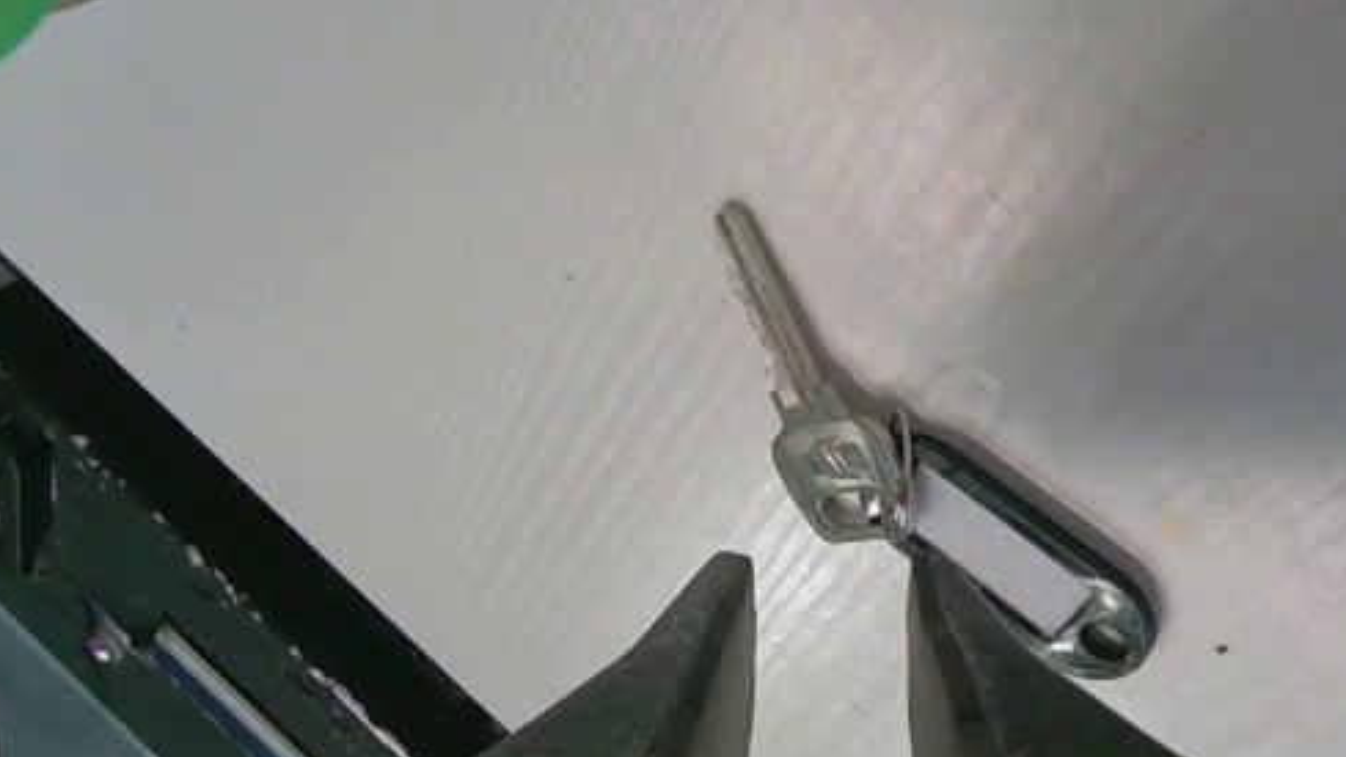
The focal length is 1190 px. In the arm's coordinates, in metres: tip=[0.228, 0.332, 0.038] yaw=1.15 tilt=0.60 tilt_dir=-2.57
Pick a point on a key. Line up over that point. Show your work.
Key: pixel (835, 450)
Going straight down, the gripper lands at: (915, 473)
Gap right in the image ≈ -0.013 m
Gap up in the image ≈ -0.002 m
Image right, in the arm's axes = (cos(yaw), sin(yaw)) = (cos(1.15), sin(1.15)) = (0.408, 0.913)
Image up, in the arm's axes = (-sin(yaw), cos(yaw)) = (-0.913, 0.408)
Move = gap right · image right + gap up · image up = -0.013 · (0.408, 0.913) + (-0.002) · (-0.913, 0.408) = (-0.003, -0.013) m
Target = tip + move = (0.228, 0.332) + (-0.003, -0.013) = (0.225, 0.319) m
Length of the move = √((-0.003)² + (-0.013)²) = 0.013 m
Already lined up (within 0.02 m)? 0.013 < 0.02, so yes
